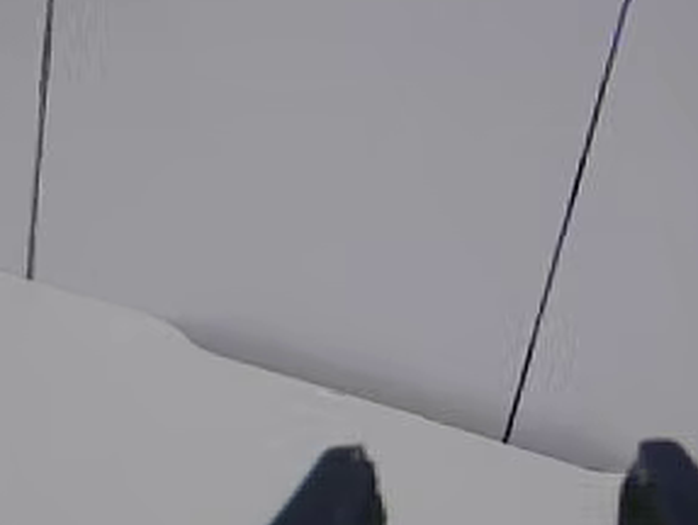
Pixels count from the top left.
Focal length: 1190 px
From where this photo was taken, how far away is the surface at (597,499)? 0.831 meters
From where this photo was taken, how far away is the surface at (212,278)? 0.926 meters
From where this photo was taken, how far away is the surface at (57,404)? 0.847 meters
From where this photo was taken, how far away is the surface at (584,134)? 0.773 meters
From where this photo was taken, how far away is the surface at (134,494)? 0.773 meters
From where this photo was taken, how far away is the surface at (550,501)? 0.821 meters
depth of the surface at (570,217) 0.802 meters
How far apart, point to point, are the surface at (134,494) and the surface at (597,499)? 0.311 meters
